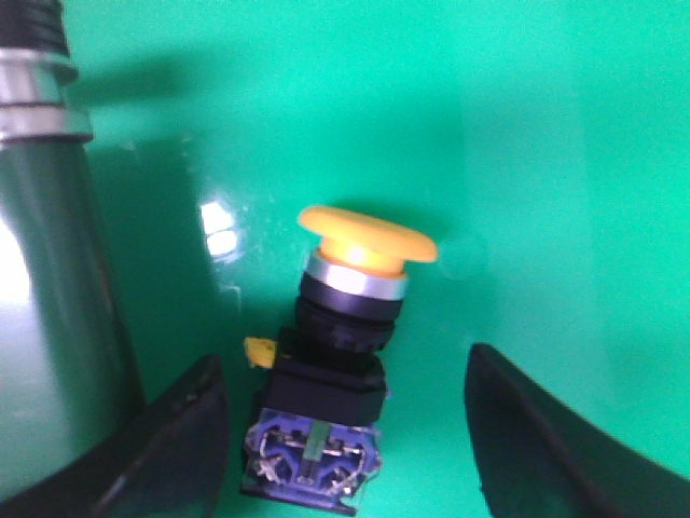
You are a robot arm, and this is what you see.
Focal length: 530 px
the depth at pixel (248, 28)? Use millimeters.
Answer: Around 146 millimeters
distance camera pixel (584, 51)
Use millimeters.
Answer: Around 158 millimeters
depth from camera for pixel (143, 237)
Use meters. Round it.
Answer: Around 0.15 meters
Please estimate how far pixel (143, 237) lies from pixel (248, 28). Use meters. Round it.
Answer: Around 0.06 meters
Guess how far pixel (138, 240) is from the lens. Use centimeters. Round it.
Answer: Around 15 centimeters
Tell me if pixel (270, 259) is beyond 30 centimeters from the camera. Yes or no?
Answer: No
